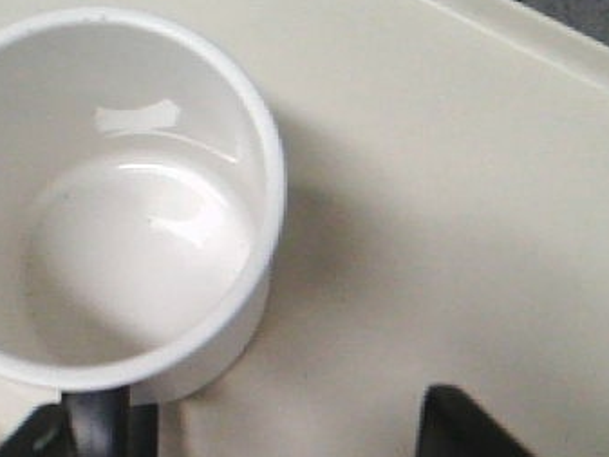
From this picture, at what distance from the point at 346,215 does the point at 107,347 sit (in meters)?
0.090

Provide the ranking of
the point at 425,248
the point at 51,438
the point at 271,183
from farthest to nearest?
the point at 425,248 > the point at 271,183 > the point at 51,438

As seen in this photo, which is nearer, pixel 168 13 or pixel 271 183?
pixel 271 183

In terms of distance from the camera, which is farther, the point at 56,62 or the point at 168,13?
the point at 168,13

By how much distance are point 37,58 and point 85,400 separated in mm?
88

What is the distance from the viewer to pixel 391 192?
303 millimetres

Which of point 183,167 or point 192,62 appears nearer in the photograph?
point 192,62

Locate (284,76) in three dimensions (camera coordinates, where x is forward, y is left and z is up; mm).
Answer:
(315, 7, 54)

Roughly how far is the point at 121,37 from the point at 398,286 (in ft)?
0.405

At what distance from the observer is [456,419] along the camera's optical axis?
10.5cm

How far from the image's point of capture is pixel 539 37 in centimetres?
31.7

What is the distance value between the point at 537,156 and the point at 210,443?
145 millimetres

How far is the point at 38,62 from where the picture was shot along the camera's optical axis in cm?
22.7

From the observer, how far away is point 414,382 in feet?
0.932

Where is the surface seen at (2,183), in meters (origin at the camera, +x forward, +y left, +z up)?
(0.248, 0.086, 0.013)

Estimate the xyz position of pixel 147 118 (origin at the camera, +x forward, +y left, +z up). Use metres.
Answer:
(0.260, 0.046, 0.033)

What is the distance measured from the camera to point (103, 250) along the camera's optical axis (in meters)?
0.289

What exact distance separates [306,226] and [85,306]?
0.077 m

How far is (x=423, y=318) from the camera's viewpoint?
0.952 ft

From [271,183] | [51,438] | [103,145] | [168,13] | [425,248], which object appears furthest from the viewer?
[168,13]

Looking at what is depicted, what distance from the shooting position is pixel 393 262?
29.6cm

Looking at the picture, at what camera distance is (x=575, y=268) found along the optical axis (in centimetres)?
29.8

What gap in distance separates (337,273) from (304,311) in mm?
17
